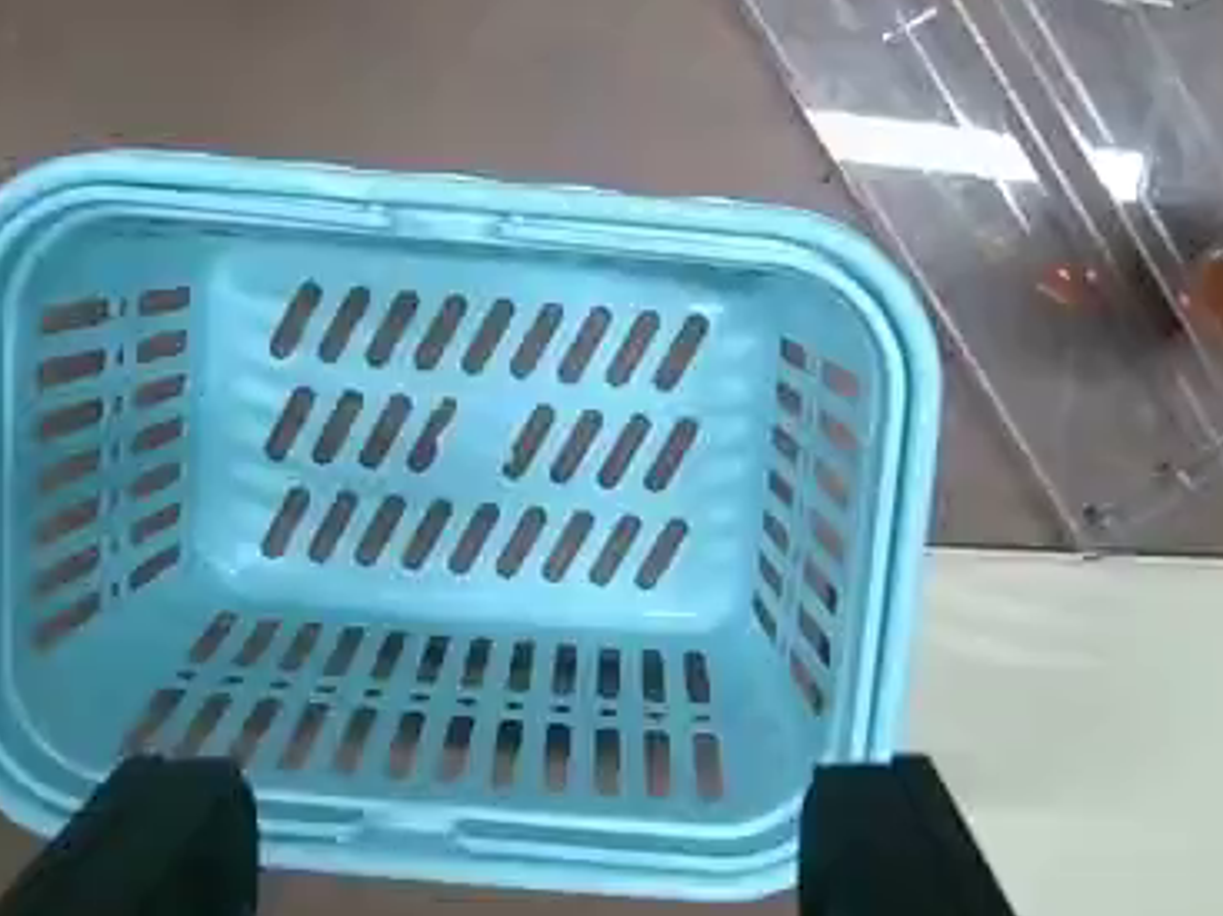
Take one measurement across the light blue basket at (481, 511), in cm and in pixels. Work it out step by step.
Real size: about 23.1 cm
Edge pixels: (391, 873), (451, 179)
Size in the image = sqrt((451 - 391)^2 + (873 - 179)^2) = 697 px
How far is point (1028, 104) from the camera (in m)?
0.571
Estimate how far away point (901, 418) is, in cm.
41.4
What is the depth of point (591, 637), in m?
0.590
